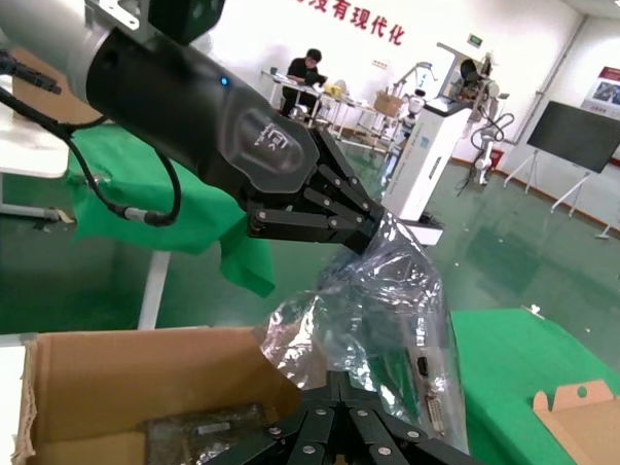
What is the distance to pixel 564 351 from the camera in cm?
110.8

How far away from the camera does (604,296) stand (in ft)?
13.132

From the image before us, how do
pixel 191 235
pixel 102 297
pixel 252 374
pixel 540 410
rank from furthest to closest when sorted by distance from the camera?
pixel 102 297
pixel 191 235
pixel 540 410
pixel 252 374

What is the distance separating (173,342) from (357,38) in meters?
6.955

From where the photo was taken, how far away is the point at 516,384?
2.946 feet

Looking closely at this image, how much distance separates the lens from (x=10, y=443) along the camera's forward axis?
1.442 ft

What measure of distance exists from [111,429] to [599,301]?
179.88 inches

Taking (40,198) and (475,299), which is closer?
(40,198)

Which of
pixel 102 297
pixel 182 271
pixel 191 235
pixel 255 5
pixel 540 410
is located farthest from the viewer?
pixel 255 5

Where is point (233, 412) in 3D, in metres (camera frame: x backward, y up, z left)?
(-0.551, -0.246, 0.104)

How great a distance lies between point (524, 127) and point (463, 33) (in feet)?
8.238

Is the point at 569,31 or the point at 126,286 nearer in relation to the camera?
the point at 126,286

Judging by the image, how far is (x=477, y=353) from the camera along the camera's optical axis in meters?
0.957

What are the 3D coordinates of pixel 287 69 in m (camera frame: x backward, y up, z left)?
(-6.372, 2.578, 0.357)

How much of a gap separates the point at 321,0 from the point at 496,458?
21.707ft

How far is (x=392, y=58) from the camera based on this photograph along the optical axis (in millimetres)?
6886

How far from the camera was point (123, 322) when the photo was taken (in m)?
1.697

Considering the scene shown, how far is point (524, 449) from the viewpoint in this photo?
28.63 inches

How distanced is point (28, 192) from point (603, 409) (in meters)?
2.725

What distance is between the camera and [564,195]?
707.7 cm

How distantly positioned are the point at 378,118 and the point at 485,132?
390.5 centimetres

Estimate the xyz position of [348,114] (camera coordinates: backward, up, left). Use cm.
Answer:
(-657.1, 192.0, -62.1)

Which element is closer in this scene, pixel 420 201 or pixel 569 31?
pixel 420 201
